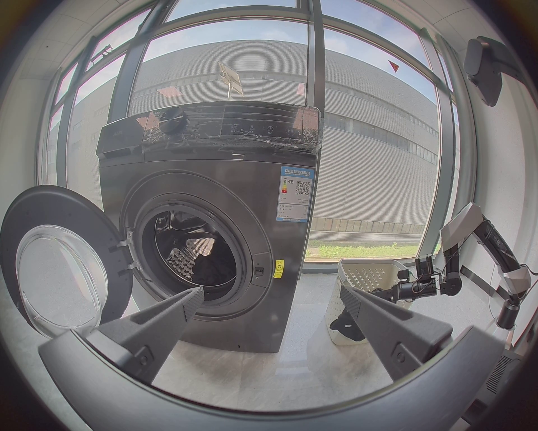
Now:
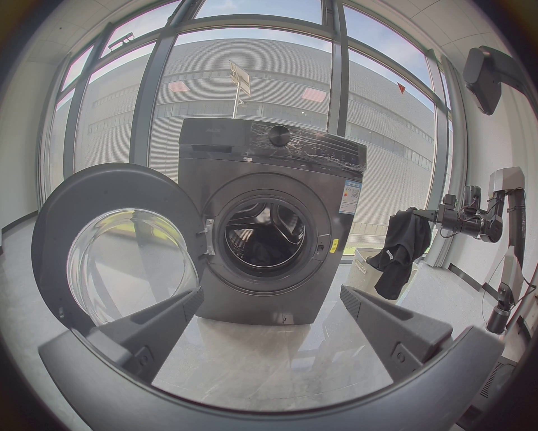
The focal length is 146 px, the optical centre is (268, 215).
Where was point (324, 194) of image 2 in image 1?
[247, 192]
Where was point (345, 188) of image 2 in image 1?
[282, 181]
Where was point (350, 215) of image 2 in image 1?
[298, 223]
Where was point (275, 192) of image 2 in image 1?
[180, 197]
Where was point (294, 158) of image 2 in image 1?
[193, 145]
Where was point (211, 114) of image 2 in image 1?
hidden
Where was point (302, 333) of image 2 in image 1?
[263, 362]
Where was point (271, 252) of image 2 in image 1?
[218, 267]
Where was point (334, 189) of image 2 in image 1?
[264, 184]
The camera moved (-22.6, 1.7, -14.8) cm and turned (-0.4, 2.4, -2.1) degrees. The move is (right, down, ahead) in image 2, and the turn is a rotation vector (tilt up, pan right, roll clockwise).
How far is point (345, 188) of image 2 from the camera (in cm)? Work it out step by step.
In image 1: (282, 181)
Lens distortion: too large to triangulate
Estimated depth ≈ 43.0 cm
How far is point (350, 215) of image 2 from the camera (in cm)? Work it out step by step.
In image 1: (298, 223)
Lens distortion: too large to triangulate
Estimated depth ≈ 45.9 cm
